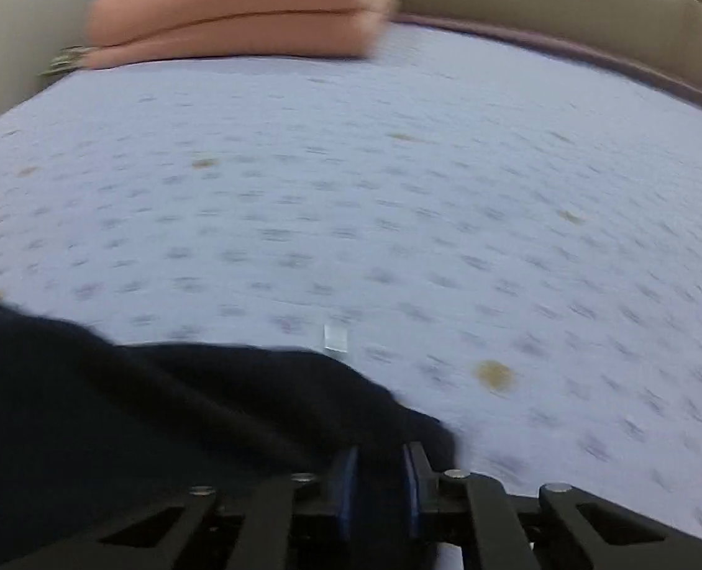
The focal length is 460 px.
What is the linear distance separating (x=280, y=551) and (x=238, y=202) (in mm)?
316

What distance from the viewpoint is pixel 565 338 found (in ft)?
0.814

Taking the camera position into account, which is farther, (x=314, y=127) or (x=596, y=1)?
(x=596, y=1)

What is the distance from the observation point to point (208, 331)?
0.802 ft

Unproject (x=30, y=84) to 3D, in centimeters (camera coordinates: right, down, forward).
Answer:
(-118.2, -77.5, 127.2)

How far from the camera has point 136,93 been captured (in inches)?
23.59

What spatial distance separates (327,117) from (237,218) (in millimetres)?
222

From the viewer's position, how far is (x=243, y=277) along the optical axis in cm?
28.1

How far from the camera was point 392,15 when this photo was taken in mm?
1110

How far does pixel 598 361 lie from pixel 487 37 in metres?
1.122

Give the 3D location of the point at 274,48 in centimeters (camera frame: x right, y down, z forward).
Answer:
(-14.4, -43.3, 75.5)

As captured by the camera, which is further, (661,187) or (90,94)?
(90,94)

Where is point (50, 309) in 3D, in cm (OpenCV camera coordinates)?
(-19.6, 1.0, 25.5)

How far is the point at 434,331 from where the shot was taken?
0.819ft

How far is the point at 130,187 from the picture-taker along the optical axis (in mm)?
373

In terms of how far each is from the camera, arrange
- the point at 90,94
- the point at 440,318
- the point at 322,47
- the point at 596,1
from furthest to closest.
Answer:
the point at 596,1 > the point at 322,47 > the point at 90,94 > the point at 440,318

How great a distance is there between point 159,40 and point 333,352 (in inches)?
33.41

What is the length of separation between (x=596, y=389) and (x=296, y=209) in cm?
23.9

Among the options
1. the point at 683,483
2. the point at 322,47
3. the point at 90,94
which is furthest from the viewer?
the point at 322,47

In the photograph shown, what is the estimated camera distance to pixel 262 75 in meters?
0.641

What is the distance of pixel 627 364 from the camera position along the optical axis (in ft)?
0.769

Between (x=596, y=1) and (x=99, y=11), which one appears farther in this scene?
(x=596, y=1)

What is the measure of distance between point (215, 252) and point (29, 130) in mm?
497
